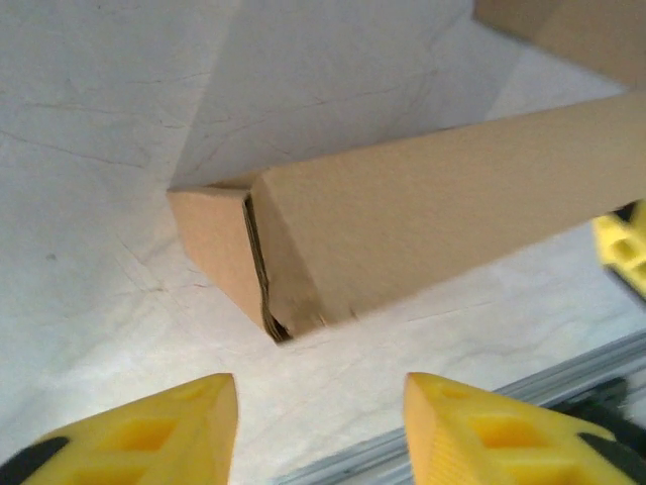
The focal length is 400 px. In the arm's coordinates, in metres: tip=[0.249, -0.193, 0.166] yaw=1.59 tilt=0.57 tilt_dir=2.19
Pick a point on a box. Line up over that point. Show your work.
Box: at (434, 202)
Going straight down, the gripper lands at: (191, 271)
Gap right in the picture ≈ 0.034 m
Gap up in the picture ≈ 0.043 m
Picture right, in the arm's axes = (cos(yaw), sin(yaw)) = (cos(1.59), sin(1.59)) = (-0.019, 1.000)
Picture up, in the arm's axes = (-sin(yaw), cos(yaw)) = (-1.000, -0.019)
Move = gap right · picture right + gap up · picture up = 0.034 · (-0.019, 1.000) + 0.043 · (-1.000, -0.019) = (-0.044, 0.033) m
Goal = tip + move = (0.249, -0.193) + (-0.044, 0.033) = (0.205, -0.160) m
Length of the move = √((-0.044)² + 0.033²) = 0.055 m
Lined up before moving (within 0.02 m)? 0.055 ≥ 0.02, so no
